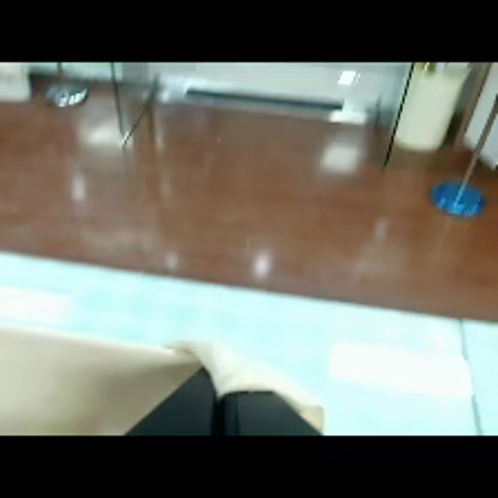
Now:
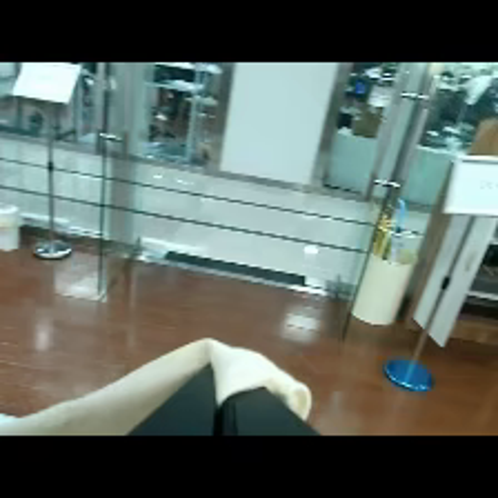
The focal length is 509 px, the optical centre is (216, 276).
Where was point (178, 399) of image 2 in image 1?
on the gripper
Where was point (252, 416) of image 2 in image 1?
on the gripper
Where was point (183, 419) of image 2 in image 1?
on the gripper
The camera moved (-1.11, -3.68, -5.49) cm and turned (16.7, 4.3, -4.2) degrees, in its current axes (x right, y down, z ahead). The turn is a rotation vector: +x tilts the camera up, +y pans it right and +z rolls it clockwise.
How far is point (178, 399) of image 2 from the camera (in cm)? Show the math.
Same point in image 1: it moves with the camera, so can't triangulate
Depth by eye ≈ 15.4 cm
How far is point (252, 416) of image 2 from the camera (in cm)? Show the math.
Same point in image 1: it moves with the camera, so can't triangulate
Depth by eye ≈ 14.2 cm
